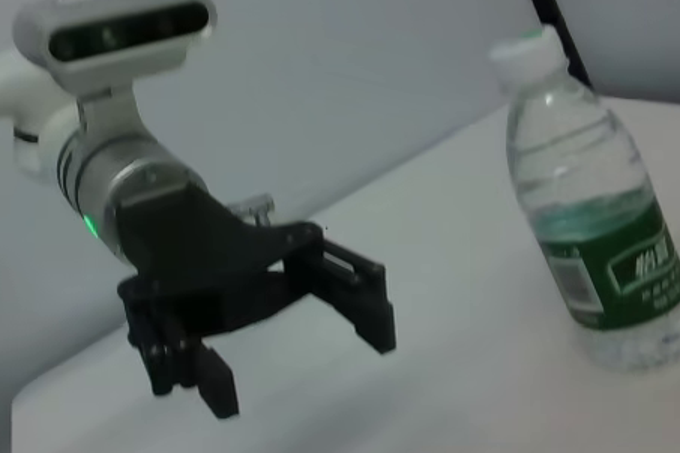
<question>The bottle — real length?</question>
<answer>That's around 17.7 cm.</answer>
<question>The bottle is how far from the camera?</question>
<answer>43.0 cm, roughly.</answer>
